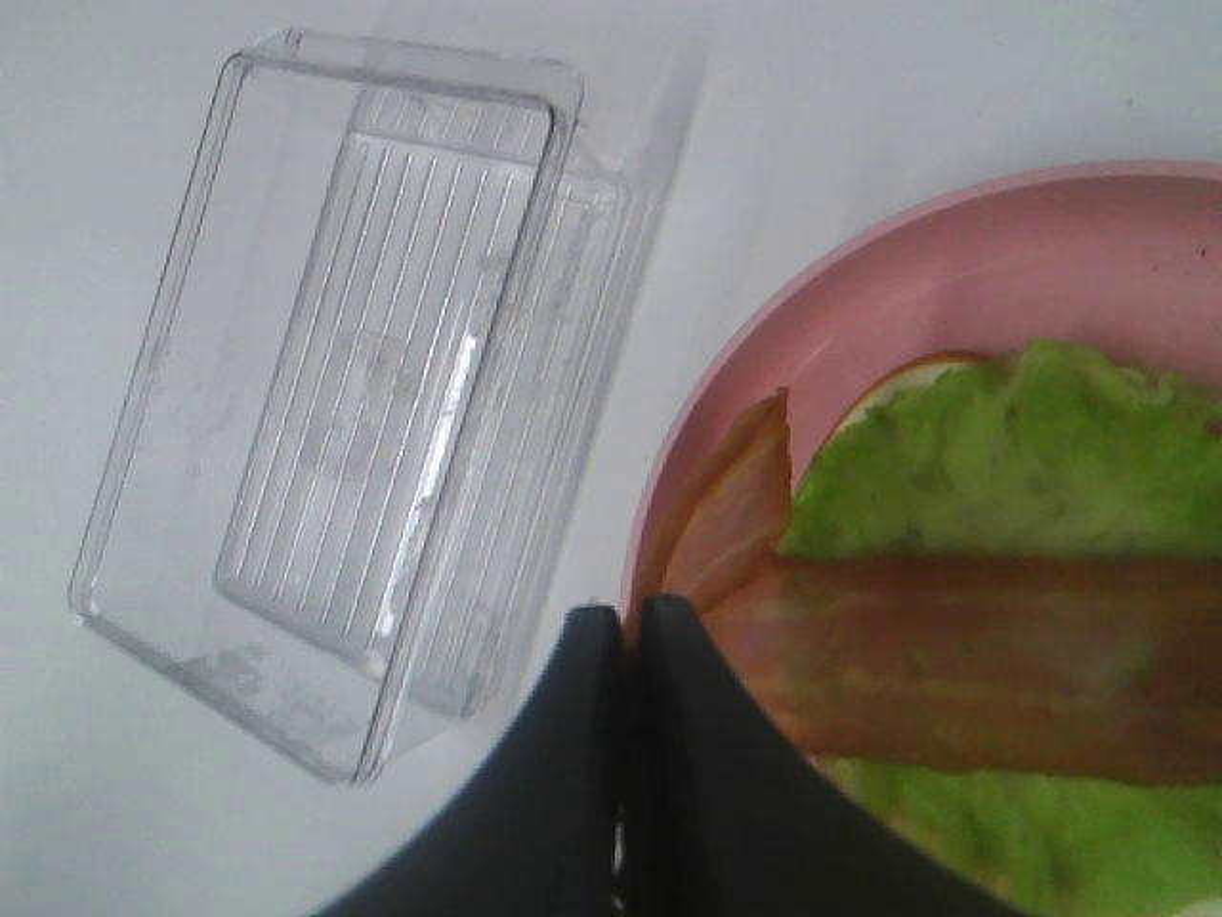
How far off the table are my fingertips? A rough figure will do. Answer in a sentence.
To bring its tips level with the table, the hand must descend 14 centimetres.

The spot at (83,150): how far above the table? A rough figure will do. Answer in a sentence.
Relative to the table, the height of the spot at (83,150) is 0 centimetres.

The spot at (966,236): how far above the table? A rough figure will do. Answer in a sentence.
Relative to the table, the height of the spot at (966,236) is 2 centimetres.

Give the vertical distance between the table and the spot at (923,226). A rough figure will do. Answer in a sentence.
Relative to the table, the height of the spot at (923,226) is 3 centimetres.

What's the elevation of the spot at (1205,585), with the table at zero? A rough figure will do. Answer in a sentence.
The spot at (1205,585) is 3 centimetres above the table.

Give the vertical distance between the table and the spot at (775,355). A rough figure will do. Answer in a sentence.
Relative to the table, the height of the spot at (775,355) is 2 centimetres.

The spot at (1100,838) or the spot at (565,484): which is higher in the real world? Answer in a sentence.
Of the spot at (1100,838) and the spot at (565,484), the spot at (1100,838) is higher.

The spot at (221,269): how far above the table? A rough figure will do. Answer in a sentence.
The spot at (221,269) is 2 centimetres above the table.

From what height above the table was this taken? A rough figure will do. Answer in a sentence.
The lens's height over the table is 25 centimetres.

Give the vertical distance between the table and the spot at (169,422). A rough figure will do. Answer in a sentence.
Relative to the table, the height of the spot at (169,422) is 3 centimetres.

